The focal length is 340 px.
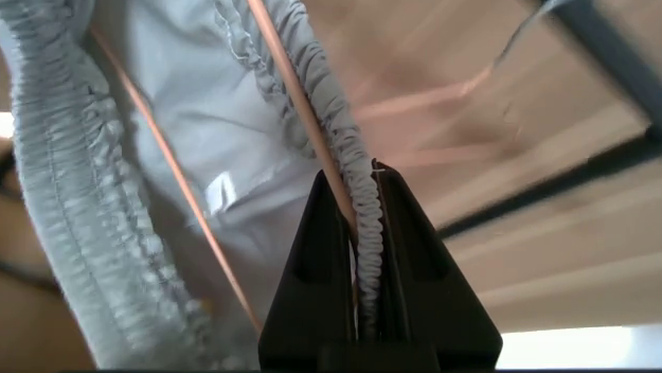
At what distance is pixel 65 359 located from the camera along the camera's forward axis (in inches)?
32.25

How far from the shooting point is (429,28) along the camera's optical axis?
49.1 centimetres

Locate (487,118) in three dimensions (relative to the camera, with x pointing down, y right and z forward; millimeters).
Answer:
(-121, 278, 605)

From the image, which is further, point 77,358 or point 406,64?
point 77,358

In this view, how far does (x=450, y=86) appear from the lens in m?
0.566

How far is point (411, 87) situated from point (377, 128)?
0.123m

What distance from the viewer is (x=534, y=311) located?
0.977 metres

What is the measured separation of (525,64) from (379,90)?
0.228 m

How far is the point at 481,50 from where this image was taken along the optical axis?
0.504 metres

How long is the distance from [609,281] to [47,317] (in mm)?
1339

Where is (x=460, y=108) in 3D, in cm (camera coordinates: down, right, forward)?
(-13.7, 22.8, 60.3)

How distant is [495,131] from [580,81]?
0.491 ft

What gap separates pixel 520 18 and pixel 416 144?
0.957 feet

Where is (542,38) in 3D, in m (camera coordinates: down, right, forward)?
(-0.206, 0.295, 0.472)

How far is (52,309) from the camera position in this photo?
835 millimetres

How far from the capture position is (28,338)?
2.610 ft

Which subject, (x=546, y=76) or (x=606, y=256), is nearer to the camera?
(x=546, y=76)

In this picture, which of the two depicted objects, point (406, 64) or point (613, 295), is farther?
point (613, 295)

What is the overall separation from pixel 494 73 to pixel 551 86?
9.3cm

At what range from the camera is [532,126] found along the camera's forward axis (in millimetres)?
600

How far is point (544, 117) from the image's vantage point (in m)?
0.576
